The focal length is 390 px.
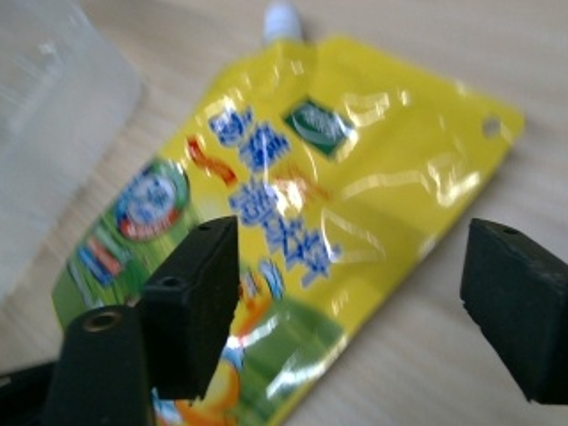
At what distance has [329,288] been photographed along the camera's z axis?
146 mm

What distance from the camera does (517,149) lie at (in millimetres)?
147

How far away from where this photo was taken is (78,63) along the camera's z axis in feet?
0.679

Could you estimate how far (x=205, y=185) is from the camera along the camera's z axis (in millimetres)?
185

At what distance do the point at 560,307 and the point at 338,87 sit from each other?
0.459ft

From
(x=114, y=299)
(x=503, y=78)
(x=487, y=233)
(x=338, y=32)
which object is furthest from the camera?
(x=338, y=32)

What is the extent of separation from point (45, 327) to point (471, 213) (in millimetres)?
230

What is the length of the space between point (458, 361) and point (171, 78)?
223 mm

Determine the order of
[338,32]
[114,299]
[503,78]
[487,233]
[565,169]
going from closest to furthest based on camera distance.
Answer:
[487,233], [565,169], [503,78], [114,299], [338,32]

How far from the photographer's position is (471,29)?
17.1cm

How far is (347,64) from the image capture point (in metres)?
0.184

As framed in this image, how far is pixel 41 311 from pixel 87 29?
0.517 ft

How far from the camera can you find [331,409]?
0.147 m

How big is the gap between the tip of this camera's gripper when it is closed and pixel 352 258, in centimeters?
3.9

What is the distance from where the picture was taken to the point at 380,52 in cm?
18.5

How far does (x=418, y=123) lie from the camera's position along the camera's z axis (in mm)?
159

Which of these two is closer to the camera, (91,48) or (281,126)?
(281,126)

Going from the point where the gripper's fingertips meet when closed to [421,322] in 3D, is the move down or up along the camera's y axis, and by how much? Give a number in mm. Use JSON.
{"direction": "down", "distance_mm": 33}

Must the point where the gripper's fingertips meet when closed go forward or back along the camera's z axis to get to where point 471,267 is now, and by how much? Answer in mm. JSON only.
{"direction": "back", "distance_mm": 17}

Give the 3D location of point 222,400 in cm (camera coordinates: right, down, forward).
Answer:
(-2.3, 7.1, 14.7)

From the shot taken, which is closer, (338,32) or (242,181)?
(242,181)

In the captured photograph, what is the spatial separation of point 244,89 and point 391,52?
7.6cm

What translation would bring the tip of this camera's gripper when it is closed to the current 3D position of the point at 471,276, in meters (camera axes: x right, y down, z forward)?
(0.030, 0.007, -0.017)

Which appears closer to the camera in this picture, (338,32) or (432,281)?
(432,281)

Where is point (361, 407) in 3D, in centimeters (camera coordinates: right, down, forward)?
(2.9, 7.3, 14.3)

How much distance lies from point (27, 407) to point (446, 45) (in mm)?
213

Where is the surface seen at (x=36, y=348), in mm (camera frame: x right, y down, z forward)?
(-136, 75, 222)
